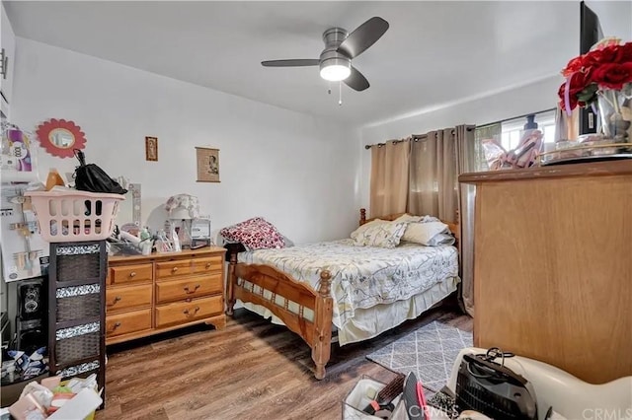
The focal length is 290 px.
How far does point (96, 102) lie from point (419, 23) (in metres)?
2.81

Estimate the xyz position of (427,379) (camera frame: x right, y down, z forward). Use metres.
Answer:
(0.80, 1.22, 2.11)

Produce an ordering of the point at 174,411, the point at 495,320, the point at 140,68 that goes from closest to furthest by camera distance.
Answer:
the point at 495,320 → the point at 174,411 → the point at 140,68

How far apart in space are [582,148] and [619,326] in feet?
1.37

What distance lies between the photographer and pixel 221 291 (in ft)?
9.70

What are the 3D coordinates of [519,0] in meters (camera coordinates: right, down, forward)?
(1.30, -1.34, 1.87)

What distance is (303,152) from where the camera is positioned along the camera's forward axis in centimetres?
417

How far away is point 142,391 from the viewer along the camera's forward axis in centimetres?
193

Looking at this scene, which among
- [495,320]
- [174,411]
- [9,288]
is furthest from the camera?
[9,288]

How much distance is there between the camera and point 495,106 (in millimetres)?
3404

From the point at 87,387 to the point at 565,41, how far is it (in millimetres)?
3907

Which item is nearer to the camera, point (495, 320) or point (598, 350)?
point (598, 350)

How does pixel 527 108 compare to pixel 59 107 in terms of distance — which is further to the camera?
pixel 527 108

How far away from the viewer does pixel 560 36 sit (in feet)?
7.41

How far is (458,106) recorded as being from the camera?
373 cm

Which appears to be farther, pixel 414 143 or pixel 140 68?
pixel 414 143

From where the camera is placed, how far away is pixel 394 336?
9.23ft

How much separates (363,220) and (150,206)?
3021 millimetres

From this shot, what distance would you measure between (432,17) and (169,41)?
2020 mm

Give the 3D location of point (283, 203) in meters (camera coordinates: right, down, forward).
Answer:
(-0.43, -0.09, 3.94)

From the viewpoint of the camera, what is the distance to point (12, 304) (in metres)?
2.20

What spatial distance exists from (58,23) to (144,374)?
2.64m

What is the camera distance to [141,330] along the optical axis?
2.51 m
